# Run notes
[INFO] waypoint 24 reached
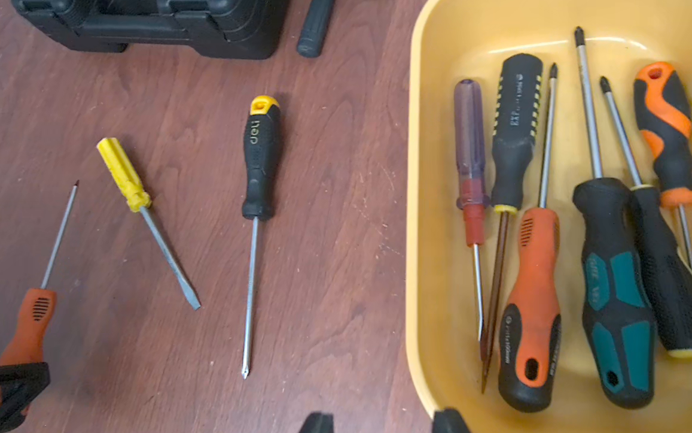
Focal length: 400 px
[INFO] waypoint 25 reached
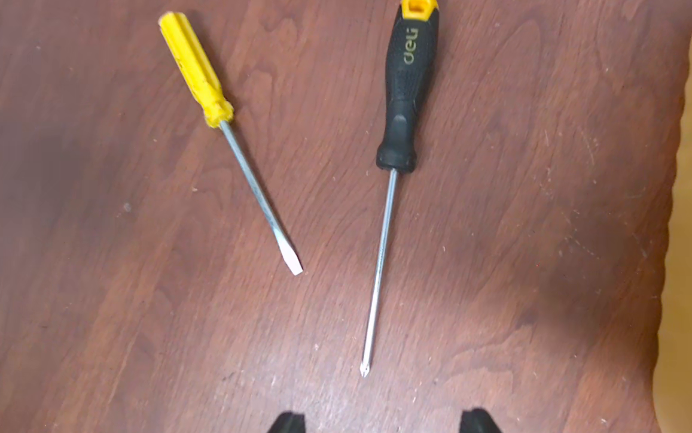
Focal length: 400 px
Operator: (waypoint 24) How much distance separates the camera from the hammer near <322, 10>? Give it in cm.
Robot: 32.4 cm or so.
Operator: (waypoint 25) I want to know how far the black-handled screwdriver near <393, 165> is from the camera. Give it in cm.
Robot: Around 20.7 cm.
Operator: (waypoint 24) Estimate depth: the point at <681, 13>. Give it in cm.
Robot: Maybe 20.4 cm.
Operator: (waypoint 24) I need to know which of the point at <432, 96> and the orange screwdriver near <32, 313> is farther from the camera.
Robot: The orange screwdriver near <32, 313> is the more distant one.
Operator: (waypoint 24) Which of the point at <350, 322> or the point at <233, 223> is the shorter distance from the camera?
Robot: Looks like the point at <350, 322>.
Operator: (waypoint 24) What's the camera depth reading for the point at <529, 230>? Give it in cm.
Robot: I'd say 22.0 cm.
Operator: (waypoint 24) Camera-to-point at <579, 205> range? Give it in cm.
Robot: Looks like 21.4 cm.
